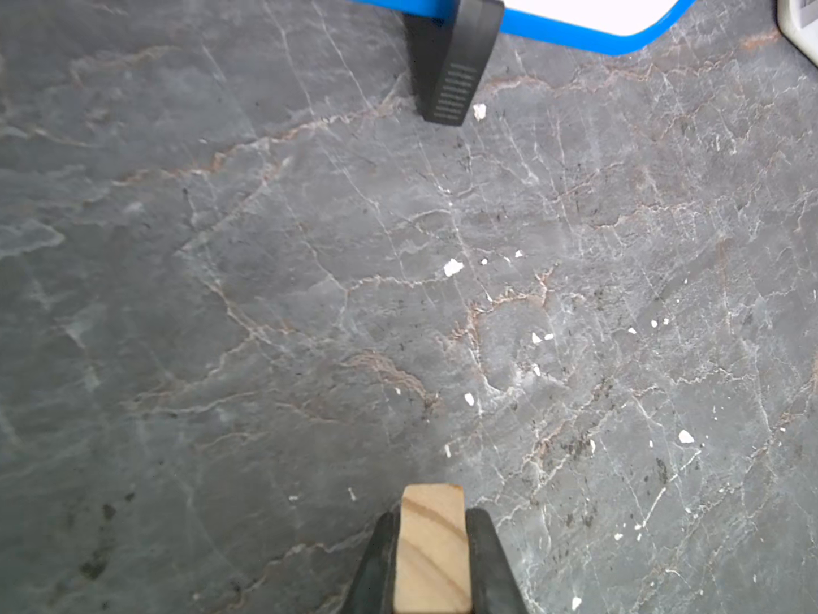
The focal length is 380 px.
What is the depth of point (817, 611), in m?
0.187
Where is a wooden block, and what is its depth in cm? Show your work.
Pixel: (433, 602)
Opposite edges: (395, 581), (470, 581)
Apparent span = 470 - 395 = 75 px
Actual span: about 1.3 cm
Depth = focal length * actual span / apparent span = 380 * 1.3 / 75 = 6.6 cm
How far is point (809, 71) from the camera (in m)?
0.226
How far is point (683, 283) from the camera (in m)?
0.162
